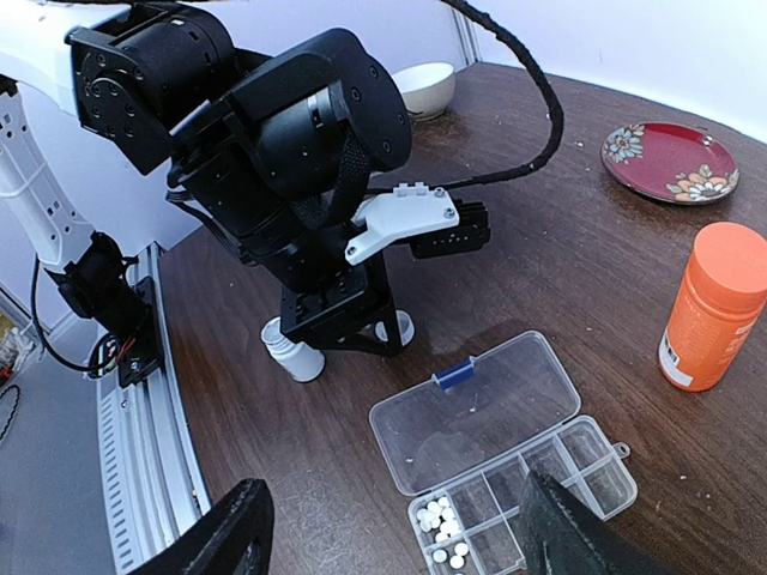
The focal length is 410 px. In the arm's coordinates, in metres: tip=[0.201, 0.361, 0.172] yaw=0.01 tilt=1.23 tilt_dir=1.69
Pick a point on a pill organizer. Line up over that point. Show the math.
Pill organizer: pixel (461, 437)
Going straight down, the gripper lands at: (477, 560)
Offset right in the image: about -0.003 m
Offset up in the image: about 0.085 m
Image right, in the arm's axes = (cos(yaw), sin(yaw)) = (cos(0.01), sin(0.01)) = (1.000, 0.010)
Image up, in the arm's axes = (-sin(yaw), cos(yaw)) = (-0.010, 1.000)
Move = offset right * image right + offset up * image up = -0.003 * (1.000, 0.010) + 0.085 * (-0.010, 1.000) = (-0.004, 0.085) m
Goal = tip + move = (0.201, 0.361) + (-0.004, 0.085) = (0.197, 0.446) m
Distance to move = sqrt((-0.004)^2 + 0.085^2) = 0.085 m
Lined up already (within 0.02 m)? 0.085 >= 0.02, so no
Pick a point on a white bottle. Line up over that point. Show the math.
White bottle: pixel (302, 359)
Going straight down, the gripper lands at: (477, 560)
Offset right in the image: about -0.115 m
Offset up in the image: about 0.155 m
Image right, in the arm's axes = (cos(yaw), sin(yaw)) = (cos(0.01), sin(0.01)) = (1.000, 0.010)
Image up, in the arm's axes = (-sin(yaw), cos(yaw)) = (-0.010, 1.000)
Move = offset right * image right + offset up * image up = -0.115 * (1.000, 0.010) + 0.155 * (-0.010, 1.000) = (-0.117, 0.154) m
Goal = tip + move = (0.201, 0.361) + (-0.117, 0.154) = (0.084, 0.515) m
Distance to move = sqrt((-0.117)^2 + 0.154^2) = 0.193 m
Lined up already (within 0.02 m)? 0.193 >= 0.02, so no
